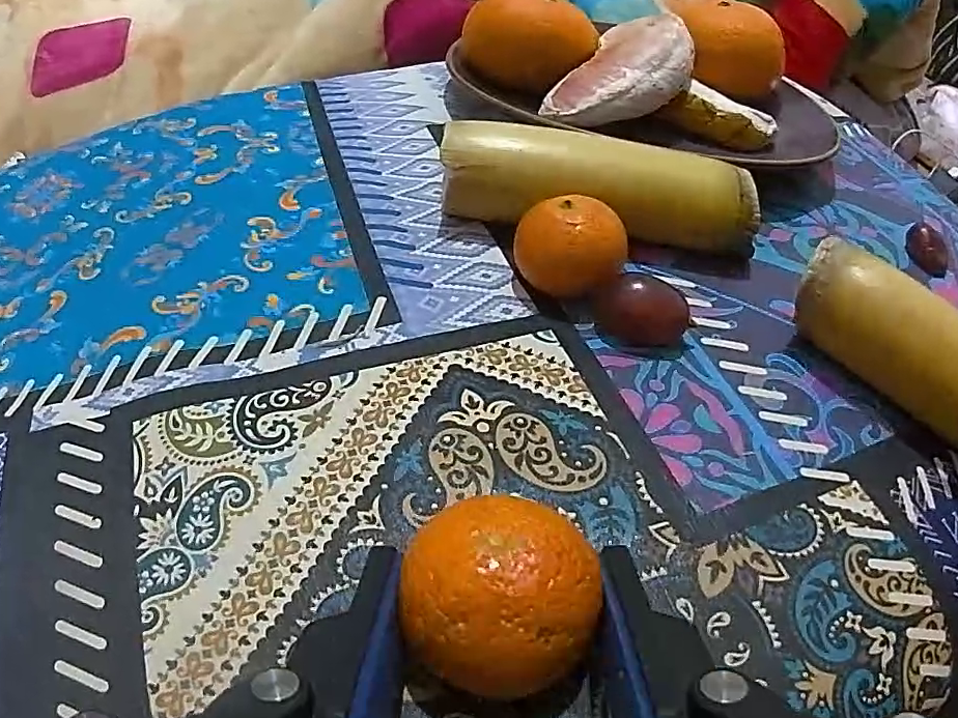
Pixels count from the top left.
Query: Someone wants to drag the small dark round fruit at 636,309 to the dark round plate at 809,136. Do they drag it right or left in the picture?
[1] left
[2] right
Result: 2
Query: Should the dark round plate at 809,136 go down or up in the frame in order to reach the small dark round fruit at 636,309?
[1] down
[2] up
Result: 1
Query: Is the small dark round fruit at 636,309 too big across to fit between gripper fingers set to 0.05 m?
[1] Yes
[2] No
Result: 2
